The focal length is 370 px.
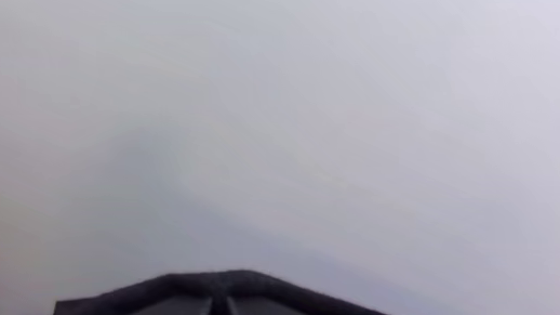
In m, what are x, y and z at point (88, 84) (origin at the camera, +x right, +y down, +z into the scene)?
(-0.211, -0.087, 0.374)

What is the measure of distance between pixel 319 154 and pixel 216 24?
0.170 metres

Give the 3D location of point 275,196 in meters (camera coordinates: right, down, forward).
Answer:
(-0.005, 0.043, 0.411)

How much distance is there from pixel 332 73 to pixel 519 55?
0.721 feet

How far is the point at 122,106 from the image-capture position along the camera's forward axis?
0.383 meters

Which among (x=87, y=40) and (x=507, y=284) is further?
(x=507, y=284)

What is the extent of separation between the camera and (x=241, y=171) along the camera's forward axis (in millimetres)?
404

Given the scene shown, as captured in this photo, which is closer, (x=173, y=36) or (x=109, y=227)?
(x=173, y=36)

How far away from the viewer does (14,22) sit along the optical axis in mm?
346

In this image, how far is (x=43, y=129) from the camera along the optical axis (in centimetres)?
39.0

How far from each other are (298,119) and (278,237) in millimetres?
140

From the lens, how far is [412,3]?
0.338 metres

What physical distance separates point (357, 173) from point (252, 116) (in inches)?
4.98

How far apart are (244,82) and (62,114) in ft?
0.722

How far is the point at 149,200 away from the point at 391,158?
28.0 cm

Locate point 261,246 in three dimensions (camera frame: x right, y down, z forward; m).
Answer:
(-0.021, 0.104, 0.432)

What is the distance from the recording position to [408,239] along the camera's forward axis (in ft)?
1.363

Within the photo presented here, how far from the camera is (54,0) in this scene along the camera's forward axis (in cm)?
34.1

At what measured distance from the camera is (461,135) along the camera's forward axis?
14.78 inches

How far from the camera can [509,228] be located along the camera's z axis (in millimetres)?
402

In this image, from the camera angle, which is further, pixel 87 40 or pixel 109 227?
pixel 109 227
